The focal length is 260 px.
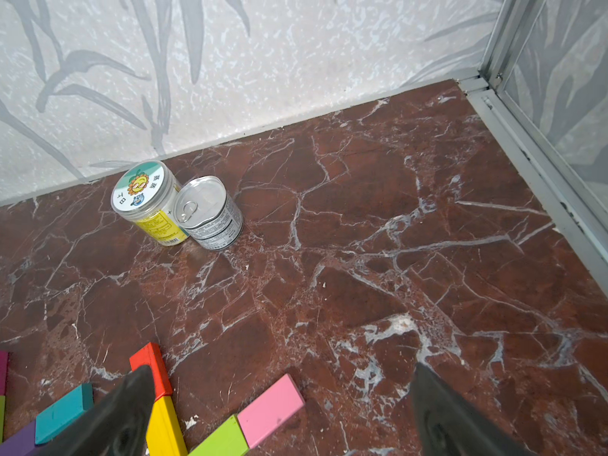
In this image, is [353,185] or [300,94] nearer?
[353,185]

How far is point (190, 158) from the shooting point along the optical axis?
45.6 cm

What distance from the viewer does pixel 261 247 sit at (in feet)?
1.121

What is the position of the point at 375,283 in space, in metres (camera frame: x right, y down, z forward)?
(0.079, 0.058, 0.296)

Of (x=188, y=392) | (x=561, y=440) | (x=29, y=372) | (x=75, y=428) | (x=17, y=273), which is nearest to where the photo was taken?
(x=75, y=428)

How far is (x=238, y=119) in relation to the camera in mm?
474

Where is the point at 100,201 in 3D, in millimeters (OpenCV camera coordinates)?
(-382, -46, 448)

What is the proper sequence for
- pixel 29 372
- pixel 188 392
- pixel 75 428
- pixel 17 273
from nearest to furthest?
pixel 75 428
pixel 188 392
pixel 29 372
pixel 17 273

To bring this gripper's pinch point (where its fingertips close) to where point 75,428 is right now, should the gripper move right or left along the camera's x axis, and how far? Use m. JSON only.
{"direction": "left", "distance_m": 0.051}

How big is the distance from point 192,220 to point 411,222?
26.8 cm

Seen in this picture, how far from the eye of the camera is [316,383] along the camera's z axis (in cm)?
25.8

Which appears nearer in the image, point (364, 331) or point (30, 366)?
point (364, 331)

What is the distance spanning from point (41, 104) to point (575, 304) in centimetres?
75.7

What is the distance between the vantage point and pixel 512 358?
0.246m

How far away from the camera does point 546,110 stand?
1.287 feet

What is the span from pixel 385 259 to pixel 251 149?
277 mm

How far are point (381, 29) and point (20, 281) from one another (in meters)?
0.697

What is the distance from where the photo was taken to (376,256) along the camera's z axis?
310mm

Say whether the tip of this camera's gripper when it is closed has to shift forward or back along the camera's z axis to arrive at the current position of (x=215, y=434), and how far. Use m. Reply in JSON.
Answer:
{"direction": "forward", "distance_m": 0.144}

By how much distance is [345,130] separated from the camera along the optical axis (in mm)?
417

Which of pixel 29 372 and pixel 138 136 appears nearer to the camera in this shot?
pixel 29 372

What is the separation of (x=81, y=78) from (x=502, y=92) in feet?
2.227

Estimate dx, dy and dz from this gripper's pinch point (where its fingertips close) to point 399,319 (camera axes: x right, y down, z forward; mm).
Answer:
(106, 37, 180)

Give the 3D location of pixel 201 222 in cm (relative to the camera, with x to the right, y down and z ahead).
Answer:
(-12.4, -0.6, 29.9)

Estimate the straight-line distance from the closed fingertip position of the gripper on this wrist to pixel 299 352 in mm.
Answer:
194

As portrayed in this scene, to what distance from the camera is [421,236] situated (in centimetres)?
31.3

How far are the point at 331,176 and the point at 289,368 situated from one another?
0.792 ft
